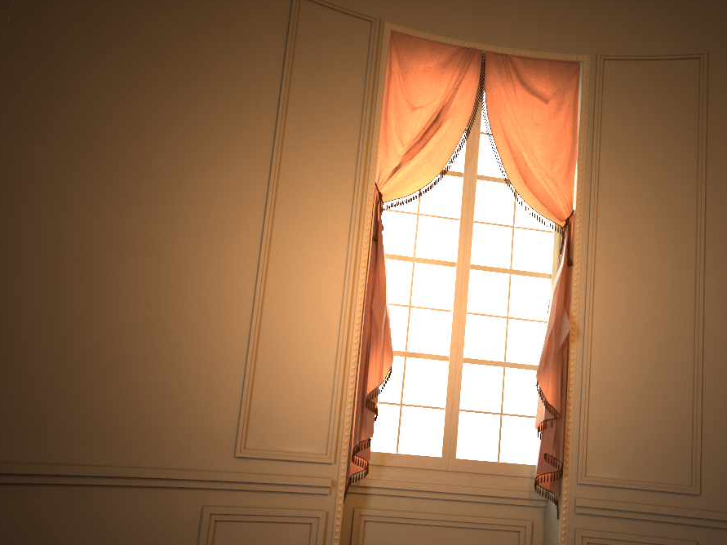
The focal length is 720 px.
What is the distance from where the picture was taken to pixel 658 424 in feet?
13.8

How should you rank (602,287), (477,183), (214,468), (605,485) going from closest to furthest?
1. (214,468)
2. (605,485)
3. (602,287)
4. (477,183)

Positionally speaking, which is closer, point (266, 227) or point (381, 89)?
point (266, 227)

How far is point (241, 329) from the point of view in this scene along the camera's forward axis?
13.3 feet

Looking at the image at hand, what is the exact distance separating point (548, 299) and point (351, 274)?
137 centimetres

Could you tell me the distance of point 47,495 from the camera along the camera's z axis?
11.2 feet

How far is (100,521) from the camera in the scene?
353cm

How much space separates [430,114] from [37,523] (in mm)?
3185

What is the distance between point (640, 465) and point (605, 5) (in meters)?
3.05

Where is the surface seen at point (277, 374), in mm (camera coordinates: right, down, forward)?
(-488, 576, 4111)

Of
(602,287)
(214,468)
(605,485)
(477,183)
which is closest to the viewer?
(214,468)

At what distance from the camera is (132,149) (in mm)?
3872

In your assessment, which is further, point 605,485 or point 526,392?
point 526,392

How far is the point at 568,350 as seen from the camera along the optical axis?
174 inches

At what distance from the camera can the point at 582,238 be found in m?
4.56

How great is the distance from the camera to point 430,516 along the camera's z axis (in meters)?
4.35

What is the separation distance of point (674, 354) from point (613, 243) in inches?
31.0

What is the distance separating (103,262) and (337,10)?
2.17 metres

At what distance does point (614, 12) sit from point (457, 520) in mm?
3508

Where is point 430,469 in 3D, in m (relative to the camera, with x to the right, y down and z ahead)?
(0.42, 1.23, 4.43)

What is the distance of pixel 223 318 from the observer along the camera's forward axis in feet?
13.2

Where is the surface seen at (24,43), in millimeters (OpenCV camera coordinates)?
(-1567, -1055, 3544)
